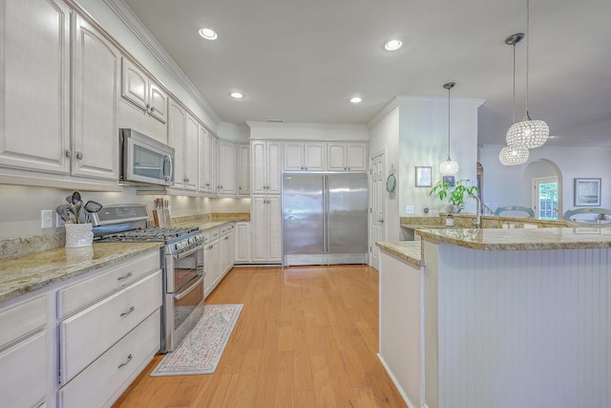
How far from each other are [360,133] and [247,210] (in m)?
2.65

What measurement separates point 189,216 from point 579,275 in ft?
13.0

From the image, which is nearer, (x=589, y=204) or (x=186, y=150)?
(x=186, y=150)

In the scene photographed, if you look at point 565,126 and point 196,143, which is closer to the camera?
point 196,143

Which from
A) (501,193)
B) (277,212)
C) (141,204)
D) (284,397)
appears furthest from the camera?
(501,193)

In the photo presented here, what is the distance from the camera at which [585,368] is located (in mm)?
1212

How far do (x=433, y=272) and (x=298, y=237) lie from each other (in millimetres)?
3315

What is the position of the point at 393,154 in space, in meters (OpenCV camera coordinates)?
(1.29, -0.72, 3.51)

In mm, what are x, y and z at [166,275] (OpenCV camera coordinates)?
(-1067, 550, 1849)

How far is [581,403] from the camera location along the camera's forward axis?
1.22 m

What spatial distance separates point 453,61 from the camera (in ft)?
8.13

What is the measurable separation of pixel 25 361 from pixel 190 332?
1407mm

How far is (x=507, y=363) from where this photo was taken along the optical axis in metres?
1.18

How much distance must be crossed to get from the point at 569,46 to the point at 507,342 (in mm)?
2785

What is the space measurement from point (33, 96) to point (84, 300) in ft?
3.44

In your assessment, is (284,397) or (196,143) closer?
(284,397)

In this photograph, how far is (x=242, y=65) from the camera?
2570 mm

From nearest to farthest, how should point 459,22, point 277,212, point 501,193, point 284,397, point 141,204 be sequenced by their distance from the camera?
point 284,397 → point 459,22 → point 141,204 → point 277,212 → point 501,193

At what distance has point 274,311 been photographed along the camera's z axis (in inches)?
104

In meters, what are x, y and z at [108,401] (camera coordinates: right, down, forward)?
(-1.08, 1.08, 1.32)

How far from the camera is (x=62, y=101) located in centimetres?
136

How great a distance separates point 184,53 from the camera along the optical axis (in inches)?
92.8

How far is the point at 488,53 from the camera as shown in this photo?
2326mm
